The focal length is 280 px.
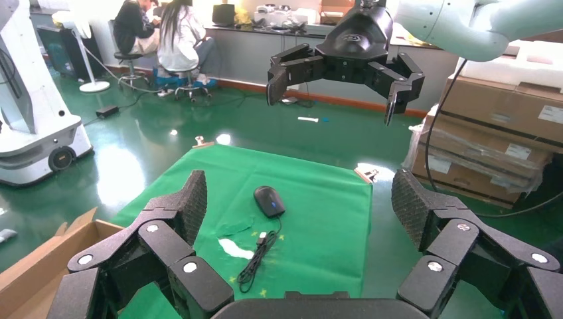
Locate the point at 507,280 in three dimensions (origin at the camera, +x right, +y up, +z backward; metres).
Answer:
(0.076, -0.040, -0.096)

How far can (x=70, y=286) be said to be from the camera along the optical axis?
8.1 centimetres

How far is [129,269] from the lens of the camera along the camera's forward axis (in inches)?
3.80

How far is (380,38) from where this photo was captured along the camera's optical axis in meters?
0.342

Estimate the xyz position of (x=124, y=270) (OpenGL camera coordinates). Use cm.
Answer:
(-5.1, -3.7, -9.6)

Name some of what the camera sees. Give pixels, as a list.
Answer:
- mouse [269,201]

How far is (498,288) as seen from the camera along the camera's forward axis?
97 mm

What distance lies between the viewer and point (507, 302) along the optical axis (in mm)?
96

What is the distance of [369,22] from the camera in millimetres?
341

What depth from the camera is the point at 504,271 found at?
0.093 m

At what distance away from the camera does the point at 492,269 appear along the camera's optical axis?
0.096 metres
